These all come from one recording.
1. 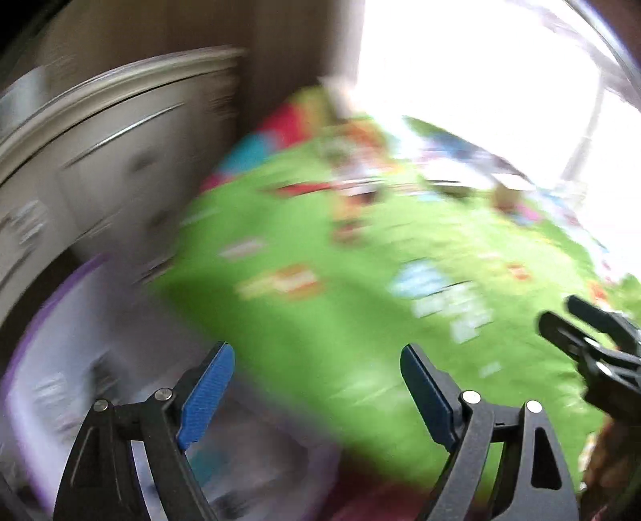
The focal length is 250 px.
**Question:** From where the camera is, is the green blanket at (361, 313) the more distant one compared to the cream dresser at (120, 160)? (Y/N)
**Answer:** N

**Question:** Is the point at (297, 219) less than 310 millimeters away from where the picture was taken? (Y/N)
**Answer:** Y

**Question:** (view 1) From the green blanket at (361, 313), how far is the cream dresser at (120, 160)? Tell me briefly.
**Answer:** Straight line: 370 millimeters.

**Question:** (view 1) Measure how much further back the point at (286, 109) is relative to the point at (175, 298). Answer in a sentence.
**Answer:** I'd say 85 millimeters.

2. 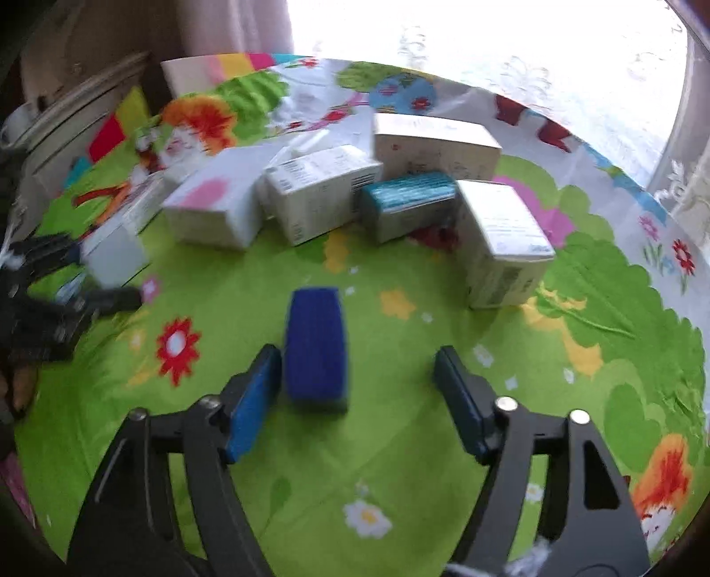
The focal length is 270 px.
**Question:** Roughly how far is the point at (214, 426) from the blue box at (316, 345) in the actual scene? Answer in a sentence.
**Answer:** It comes to 46 millimeters.

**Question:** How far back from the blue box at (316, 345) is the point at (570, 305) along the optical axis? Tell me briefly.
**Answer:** Roughly 44 millimeters farther from the camera.

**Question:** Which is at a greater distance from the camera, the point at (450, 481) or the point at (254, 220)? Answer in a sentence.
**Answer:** The point at (254, 220), it's more distant.

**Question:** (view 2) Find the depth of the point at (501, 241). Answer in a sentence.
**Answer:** It's 115 millimeters away.

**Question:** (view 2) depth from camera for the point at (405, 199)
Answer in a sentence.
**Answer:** The depth is 157 millimeters.

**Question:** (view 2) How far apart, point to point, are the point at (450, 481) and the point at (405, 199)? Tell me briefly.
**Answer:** About 150 millimeters, straight-line.

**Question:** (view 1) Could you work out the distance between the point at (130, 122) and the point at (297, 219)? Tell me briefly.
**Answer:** Roughly 291 millimeters.

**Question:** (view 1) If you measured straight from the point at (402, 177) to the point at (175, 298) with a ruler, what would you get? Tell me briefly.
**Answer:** Just about 371 millimeters.

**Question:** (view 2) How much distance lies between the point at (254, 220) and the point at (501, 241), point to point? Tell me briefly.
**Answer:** About 148 millimeters, straight-line.

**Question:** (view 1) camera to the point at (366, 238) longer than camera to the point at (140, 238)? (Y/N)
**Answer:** N

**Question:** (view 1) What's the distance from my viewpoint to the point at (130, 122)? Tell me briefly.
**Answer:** Looks like 221 millimeters.

